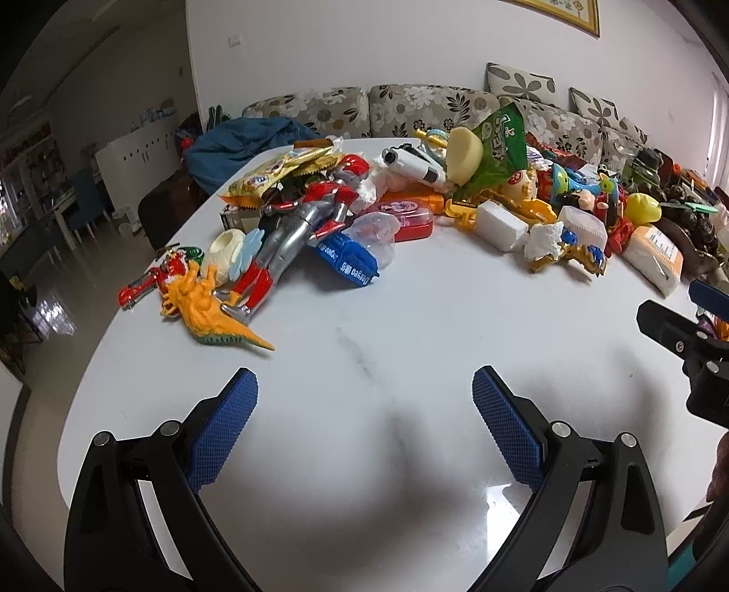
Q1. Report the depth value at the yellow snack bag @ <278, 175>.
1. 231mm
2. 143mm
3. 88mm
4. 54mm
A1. 1. 231mm

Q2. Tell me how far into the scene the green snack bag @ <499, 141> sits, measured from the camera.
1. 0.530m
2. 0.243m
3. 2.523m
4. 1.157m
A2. 2. 0.243m

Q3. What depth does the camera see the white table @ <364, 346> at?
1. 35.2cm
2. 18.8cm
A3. 2. 18.8cm

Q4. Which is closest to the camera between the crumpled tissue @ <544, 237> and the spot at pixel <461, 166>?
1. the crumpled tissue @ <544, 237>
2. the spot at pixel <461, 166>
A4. 1. the crumpled tissue @ <544, 237>

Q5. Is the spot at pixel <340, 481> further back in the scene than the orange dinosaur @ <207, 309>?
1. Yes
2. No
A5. 2. No

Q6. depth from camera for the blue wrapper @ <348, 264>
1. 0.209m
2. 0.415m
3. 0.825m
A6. 1. 0.209m

